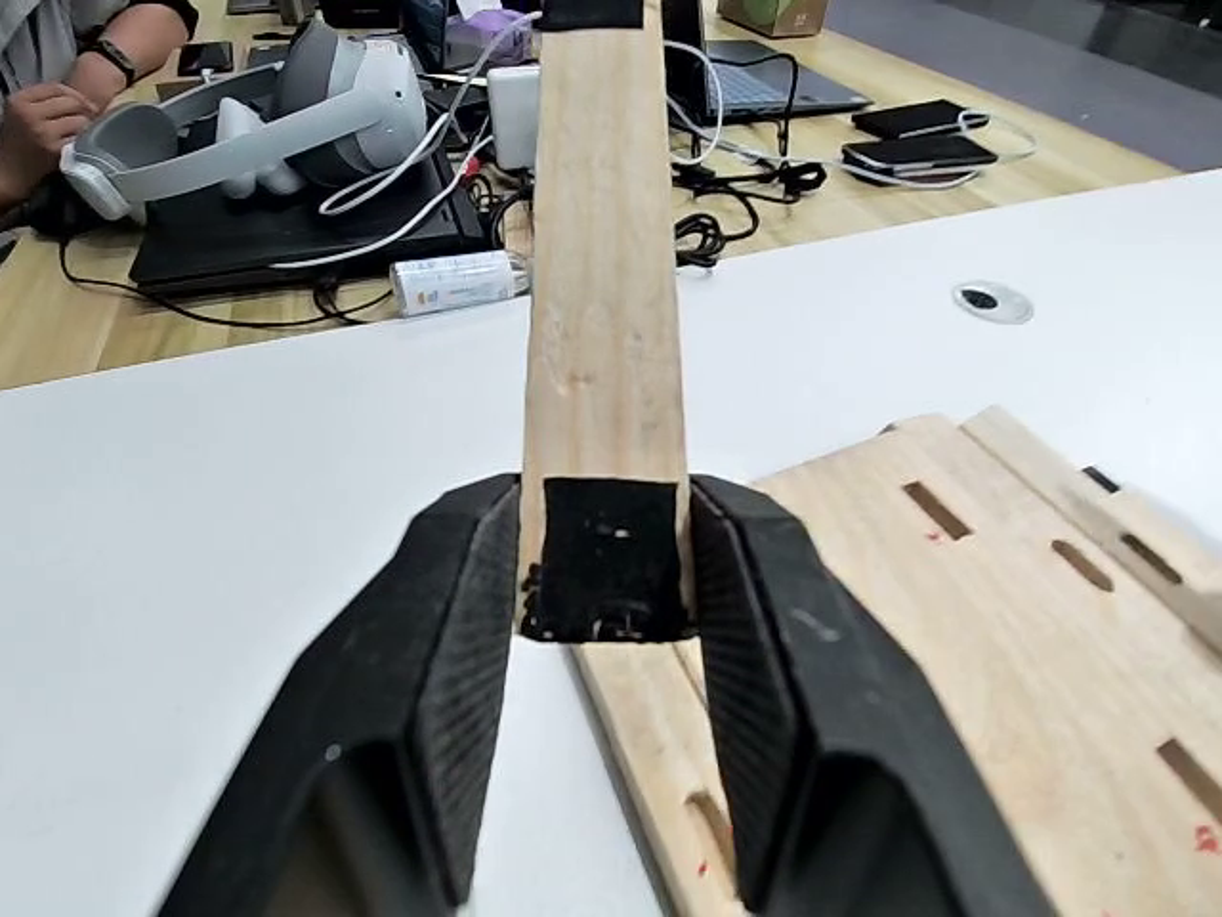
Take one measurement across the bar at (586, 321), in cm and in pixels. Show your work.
Physical size: about 2.8 cm
Opposite edges: (532, 323), (679, 319)
Size in the image = sqrt((679 - 532)^2 + (323 - 319)^2) = 147 px
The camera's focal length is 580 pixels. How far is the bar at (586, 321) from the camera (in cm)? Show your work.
Distance = focal length * physical size / size in the image = 580 * 2.8 / 147 = 11.0 cm
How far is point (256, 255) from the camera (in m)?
0.446
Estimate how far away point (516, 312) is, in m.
0.433
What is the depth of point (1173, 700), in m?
0.228
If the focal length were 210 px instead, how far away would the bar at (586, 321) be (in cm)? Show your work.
Distance = focal length * physical size / size in the image = 210 * 2.8 / 147 = 4.0 cm
